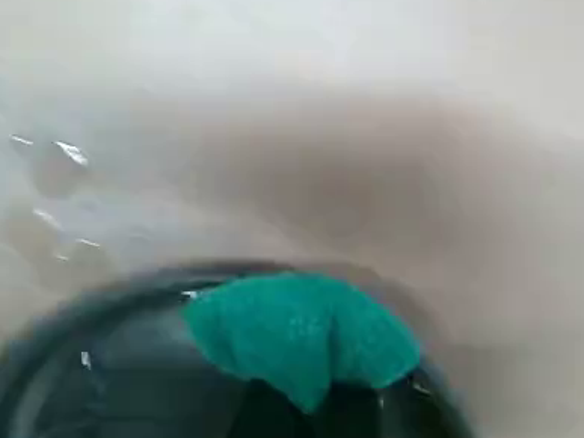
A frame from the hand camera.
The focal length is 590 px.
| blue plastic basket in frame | Nope. |
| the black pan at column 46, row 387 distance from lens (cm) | 19.8 |
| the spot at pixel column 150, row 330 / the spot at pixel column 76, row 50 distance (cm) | 8.7 |
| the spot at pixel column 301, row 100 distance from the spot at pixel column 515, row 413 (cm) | 12.5 |
